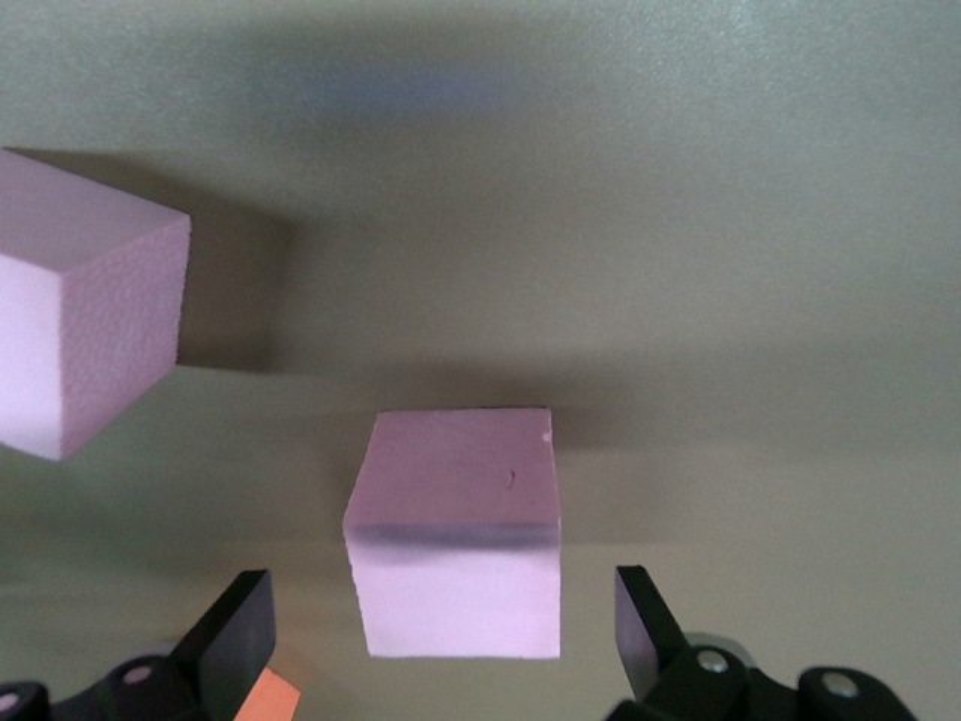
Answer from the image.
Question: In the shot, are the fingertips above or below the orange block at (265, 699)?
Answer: In the shot, the fingertips are above the orange block at (265, 699).

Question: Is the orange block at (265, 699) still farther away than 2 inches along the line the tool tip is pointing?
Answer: yes

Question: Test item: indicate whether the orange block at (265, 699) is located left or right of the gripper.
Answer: Should be left.

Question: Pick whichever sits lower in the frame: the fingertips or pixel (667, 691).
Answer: Pixel (667, 691) is lower in the frame.

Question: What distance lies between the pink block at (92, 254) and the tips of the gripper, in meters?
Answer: That's about 0.130 meters.

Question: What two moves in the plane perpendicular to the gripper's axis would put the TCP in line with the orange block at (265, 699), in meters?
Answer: Shift 0.099 meters left and 0.124 meters down.

